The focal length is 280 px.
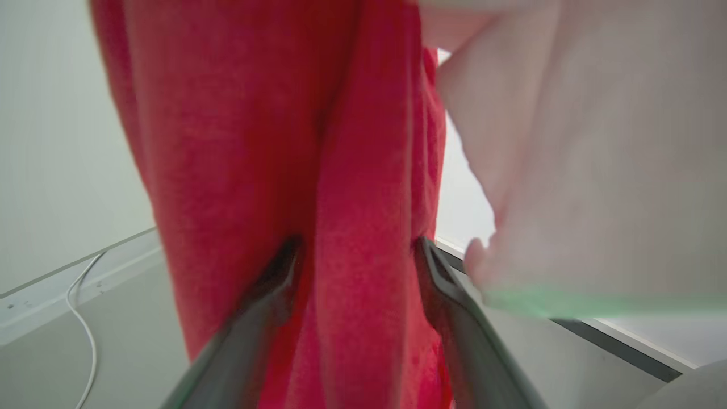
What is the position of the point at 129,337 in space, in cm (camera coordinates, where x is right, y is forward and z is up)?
(-45.6, 53.1, -21.8)

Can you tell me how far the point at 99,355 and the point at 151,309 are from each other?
0.118 m

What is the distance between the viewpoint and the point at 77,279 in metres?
0.555

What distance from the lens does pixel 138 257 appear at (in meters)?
0.679

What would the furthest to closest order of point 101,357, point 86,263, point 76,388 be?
1. point 86,263
2. point 101,357
3. point 76,388

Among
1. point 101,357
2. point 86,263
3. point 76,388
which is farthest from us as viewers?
point 86,263

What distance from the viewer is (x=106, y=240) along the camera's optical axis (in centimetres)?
60.2

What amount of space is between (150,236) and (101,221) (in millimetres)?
111

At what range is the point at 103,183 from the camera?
21.72 inches

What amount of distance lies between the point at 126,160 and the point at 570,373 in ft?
3.244

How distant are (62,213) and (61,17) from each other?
0.341 m

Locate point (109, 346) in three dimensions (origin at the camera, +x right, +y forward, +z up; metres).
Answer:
(-0.475, 0.506, -0.227)

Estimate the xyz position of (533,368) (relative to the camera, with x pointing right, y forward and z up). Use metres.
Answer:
(0.339, 0.538, -0.281)

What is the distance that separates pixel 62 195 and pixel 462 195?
2.713 feet

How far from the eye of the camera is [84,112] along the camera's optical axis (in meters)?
0.480

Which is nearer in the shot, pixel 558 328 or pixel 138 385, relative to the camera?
pixel 138 385

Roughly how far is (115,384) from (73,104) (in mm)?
482

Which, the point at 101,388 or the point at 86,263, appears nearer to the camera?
the point at 101,388

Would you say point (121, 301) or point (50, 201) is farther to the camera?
point (121, 301)

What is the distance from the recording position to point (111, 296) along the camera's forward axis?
59.7 centimetres

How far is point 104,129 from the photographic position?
1.697ft

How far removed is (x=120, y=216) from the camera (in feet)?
1.992

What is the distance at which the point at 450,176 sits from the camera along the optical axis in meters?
0.676
